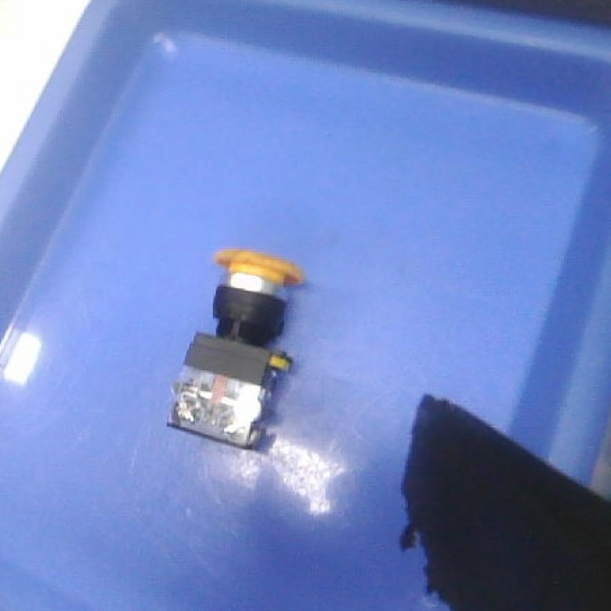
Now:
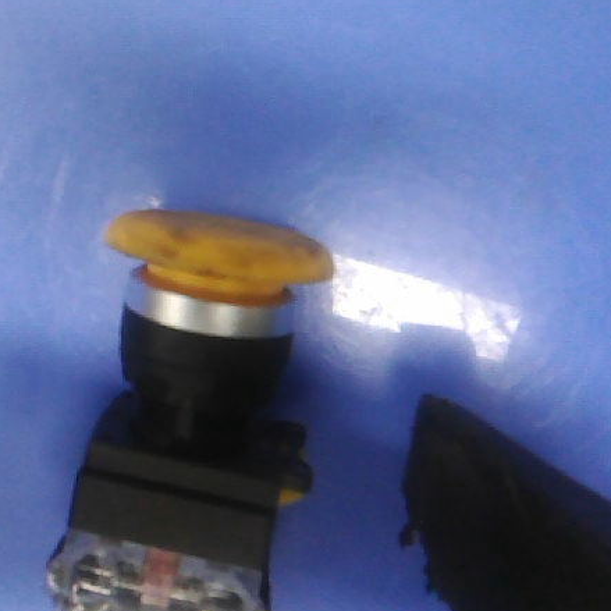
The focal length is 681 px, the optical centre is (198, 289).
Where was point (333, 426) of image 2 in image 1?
[307, 368]
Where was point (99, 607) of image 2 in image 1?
[190, 405]
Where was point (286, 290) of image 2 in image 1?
[285, 283]
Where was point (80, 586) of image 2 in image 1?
[184, 393]
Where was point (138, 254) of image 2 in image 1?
[223, 265]
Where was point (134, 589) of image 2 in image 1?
[206, 397]
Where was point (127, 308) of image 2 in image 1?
[218, 285]
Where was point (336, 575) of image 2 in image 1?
[305, 443]
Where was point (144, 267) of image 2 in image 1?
[225, 275]
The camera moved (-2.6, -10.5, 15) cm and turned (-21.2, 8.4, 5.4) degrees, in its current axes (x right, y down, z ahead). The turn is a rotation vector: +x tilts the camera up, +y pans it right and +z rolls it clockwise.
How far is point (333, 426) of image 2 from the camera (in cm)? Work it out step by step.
Match in image 1: (307, 368)
Lens distortion: small
With the camera's turn undone = (307, 368) rotated by (21.2, -8.4, -5.4) degrees = (202, 106)
Parallax in y = 106 - 426 = -320 px
Pixels from centre = 106 - 289 = -183 px
Depth = (focal length · move down - pixels from centre · move ahead) / parallax = (681 · (-10.5) - (-183) · 15) / (-320) = (-7150.5 - (-2745)) / (-320) = -4405.5 / (-320) = 13.8 cm
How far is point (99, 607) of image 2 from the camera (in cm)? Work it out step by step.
Match in image 1: (190, 405)
Lens distortion: small
With the camera's turn undone = (190, 405) rotated by (21.2, -8.4, -5.4) degrees = (87, 155)
Parallax in y = 155 - 607 = -452 px
Pixels from centre = 155 - 289 = -134 px
Depth = (focal length · move down - pixels from centre · move ahead) / parallax = (681 · (-10.5) - (-134) · 15) / (-452) = (-7150.5 - (-2010)) / (-452) = -5140.5 / (-452) = 11.4 cm
